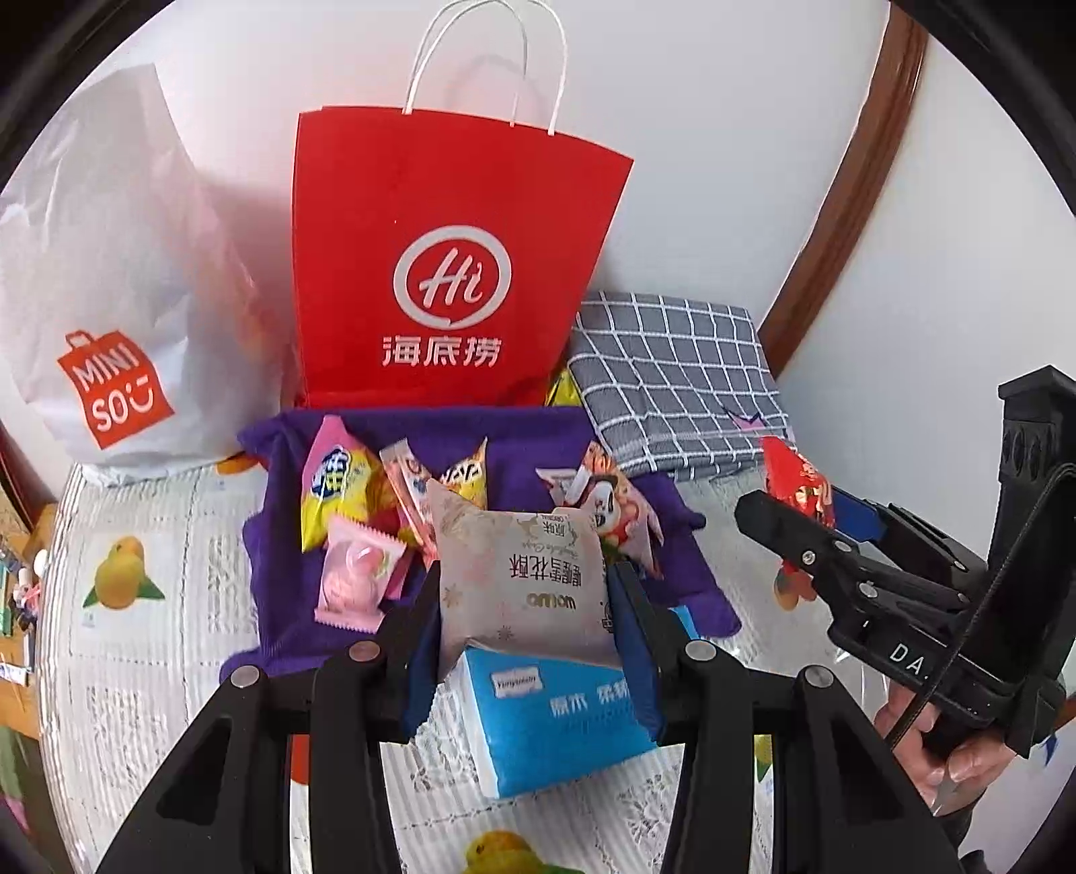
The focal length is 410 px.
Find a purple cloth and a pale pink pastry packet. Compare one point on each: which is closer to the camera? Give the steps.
Purple cloth: pixel (290, 592), depth ≈ 22.3 cm
Pale pink pastry packet: pixel (522, 579), depth ≈ 9.9 cm
Comparison: 9.9 < 22.3
Closer: pale pink pastry packet
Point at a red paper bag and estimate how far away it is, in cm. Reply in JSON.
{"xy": [444, 269], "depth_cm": 25.3}
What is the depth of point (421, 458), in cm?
33.8
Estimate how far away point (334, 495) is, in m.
0.24
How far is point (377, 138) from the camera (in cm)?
16.6
